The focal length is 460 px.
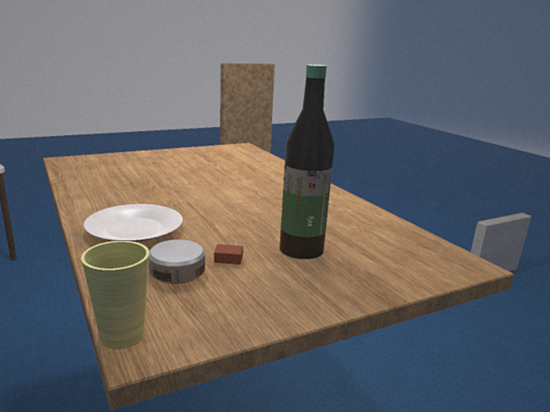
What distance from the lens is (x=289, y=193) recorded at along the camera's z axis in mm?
736

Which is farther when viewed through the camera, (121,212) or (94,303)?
(121,212)

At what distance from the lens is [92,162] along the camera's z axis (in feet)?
4.05

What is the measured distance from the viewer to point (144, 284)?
51.3cm

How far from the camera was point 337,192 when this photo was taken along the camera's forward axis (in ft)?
3.61

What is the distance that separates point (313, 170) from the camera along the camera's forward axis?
27.96 inches

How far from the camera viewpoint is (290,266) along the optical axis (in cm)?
73.6

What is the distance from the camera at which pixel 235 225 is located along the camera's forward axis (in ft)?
2.88

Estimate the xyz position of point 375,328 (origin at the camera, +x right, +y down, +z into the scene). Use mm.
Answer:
(136, 167, 634)

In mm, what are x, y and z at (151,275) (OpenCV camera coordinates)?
(-180, 102, 672)

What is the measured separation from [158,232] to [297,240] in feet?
0.83

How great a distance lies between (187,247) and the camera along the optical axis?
27.61 inches

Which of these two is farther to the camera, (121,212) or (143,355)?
(121,212)

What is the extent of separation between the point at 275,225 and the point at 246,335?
0.35 metres

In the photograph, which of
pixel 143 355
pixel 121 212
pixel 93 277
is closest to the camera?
pixel 93 277

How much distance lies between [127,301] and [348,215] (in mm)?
565

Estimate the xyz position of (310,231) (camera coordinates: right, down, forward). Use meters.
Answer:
(0.057, 0.041, 0.746)

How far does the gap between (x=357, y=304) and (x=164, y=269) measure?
27.5 cm

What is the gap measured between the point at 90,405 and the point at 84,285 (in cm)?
91.6

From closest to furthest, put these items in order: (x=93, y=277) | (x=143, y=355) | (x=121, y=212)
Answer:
(x=93, y=277) < (x=143, y=355) < (x=121, y=212)

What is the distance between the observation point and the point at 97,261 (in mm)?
527

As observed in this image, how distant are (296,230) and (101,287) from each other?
34.5 cm
